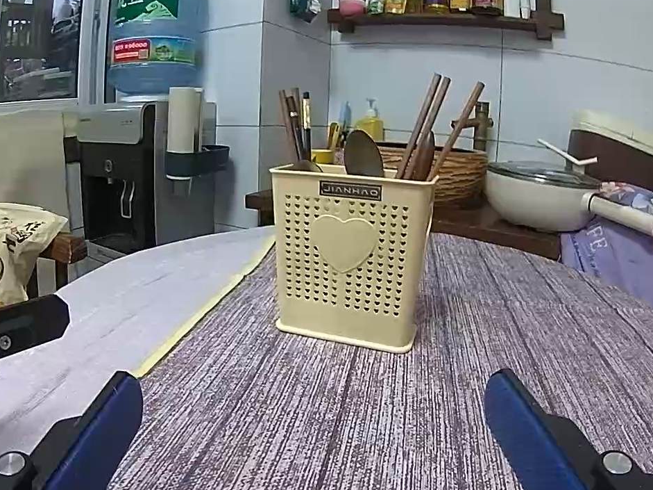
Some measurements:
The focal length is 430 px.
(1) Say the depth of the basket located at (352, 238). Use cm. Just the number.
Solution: 35.7
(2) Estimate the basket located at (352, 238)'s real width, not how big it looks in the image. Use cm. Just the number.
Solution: 13.1
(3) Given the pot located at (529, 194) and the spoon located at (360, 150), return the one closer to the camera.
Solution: spoon
